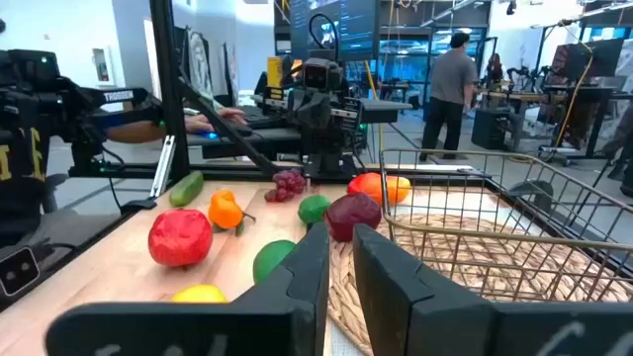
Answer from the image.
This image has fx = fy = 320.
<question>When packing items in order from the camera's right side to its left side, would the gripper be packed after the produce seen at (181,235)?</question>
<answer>no</answer>
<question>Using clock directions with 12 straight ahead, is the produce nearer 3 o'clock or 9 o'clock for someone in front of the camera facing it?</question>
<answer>3 o'clock</answer>
